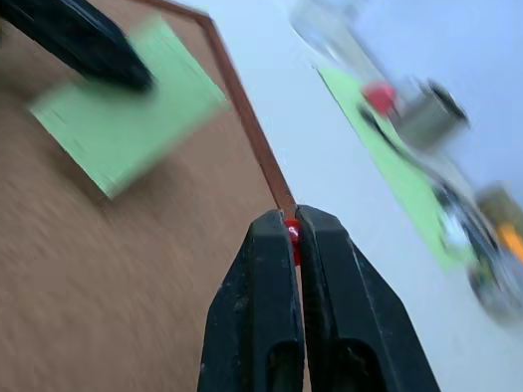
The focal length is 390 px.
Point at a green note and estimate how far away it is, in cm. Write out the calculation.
Location: (116, 130)
Edges: (69, 154), (191, 56)
Apparent size = √((191 - 69)² + (154 - 56)²) = 156 px
Real size ≈ 7.7 cm
Distance = focal length · real size / apparent size = 390 · 7.7 / 156 = 19.2 cm
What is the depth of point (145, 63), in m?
0.19
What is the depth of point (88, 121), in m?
0.19
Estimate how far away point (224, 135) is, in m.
0.29
